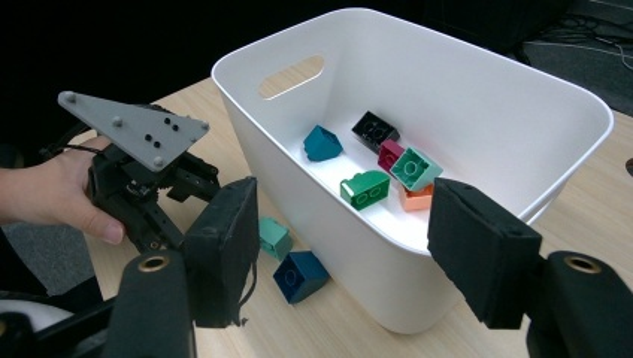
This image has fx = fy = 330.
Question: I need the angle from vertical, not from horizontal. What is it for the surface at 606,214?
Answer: 90 deg

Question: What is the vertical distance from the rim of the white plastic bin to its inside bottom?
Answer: 0.14 m

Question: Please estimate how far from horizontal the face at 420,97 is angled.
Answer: 87 deg

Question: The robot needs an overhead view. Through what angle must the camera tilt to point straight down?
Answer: 42 deg

